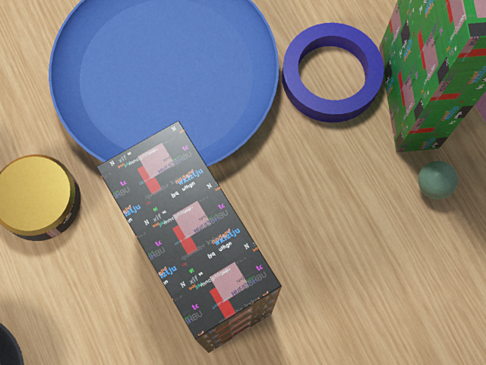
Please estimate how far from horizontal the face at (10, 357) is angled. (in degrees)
45 degrees.
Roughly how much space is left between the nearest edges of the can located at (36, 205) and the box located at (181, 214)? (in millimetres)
59mm.
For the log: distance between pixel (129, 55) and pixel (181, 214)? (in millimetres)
307mm.
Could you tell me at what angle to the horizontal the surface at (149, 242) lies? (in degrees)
0 degrees.
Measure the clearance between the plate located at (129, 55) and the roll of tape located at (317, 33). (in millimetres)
7mm.
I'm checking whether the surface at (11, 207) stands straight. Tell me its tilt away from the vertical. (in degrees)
90 degrees.
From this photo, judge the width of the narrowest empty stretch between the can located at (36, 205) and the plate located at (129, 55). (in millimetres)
26mm.
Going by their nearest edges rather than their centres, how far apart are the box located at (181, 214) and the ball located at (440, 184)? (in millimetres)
196mm.
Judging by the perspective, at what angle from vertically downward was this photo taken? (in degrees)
17 degrees.
